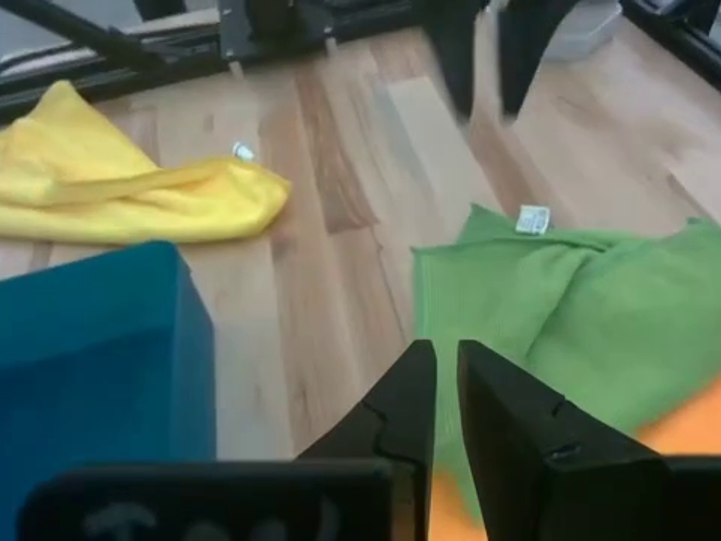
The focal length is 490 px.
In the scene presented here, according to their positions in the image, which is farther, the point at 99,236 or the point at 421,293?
the point at 99,236

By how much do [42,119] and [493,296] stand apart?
46.9 cm

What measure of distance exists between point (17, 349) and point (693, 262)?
42.1 cm

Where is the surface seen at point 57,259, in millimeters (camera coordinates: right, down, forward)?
(-239, -9, 405)

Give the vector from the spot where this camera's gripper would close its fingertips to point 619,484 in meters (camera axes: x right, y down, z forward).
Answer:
(0.006, 0.001, -0.063)

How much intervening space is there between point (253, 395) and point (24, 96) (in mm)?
465

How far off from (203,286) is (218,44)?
0.329 metres

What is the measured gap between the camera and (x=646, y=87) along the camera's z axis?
0.416 m

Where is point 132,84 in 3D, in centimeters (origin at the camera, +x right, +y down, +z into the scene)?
(-24.5, -20.1, 54.9)

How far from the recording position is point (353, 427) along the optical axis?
66 millimetres

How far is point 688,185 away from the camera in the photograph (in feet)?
1.107

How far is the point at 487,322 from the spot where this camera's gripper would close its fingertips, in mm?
180

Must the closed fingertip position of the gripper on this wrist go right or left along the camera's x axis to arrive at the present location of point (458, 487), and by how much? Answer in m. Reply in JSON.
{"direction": "right", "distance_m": 0.030}

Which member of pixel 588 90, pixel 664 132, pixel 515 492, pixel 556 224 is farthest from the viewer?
pixel 588 90

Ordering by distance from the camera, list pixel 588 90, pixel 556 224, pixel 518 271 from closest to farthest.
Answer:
pixel 518 271 → pixel 556 224 → pixel 588 90

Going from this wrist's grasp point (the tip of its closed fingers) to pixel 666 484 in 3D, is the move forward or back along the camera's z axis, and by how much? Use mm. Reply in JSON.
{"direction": "back", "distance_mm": 71}

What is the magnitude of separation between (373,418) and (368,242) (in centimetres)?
29.4

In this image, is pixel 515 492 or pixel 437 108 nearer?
pixel 515 492

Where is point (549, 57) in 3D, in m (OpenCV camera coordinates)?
(0.185, -0.208, 0.465)

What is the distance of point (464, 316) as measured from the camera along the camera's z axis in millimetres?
288

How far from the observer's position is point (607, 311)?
0.261 m

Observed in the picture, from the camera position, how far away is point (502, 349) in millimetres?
260

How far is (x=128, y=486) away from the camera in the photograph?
3.6cm

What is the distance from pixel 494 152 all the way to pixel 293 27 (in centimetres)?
28.8

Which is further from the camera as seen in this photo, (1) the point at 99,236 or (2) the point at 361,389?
(1) the point at 99,236

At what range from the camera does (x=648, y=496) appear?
40mm

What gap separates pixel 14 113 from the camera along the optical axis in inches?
21.41
